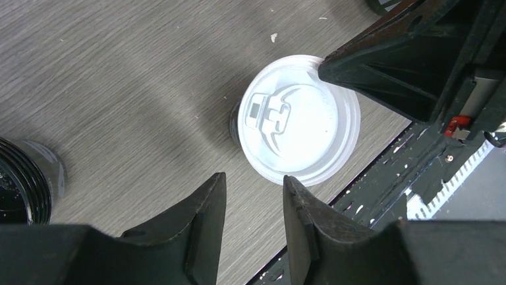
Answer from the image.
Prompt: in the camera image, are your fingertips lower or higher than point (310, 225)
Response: higher

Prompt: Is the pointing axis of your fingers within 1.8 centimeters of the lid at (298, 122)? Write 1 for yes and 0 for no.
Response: 0

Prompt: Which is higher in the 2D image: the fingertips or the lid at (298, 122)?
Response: the lid at (298, 122)

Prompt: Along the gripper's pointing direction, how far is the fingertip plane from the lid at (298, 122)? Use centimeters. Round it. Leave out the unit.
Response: 6

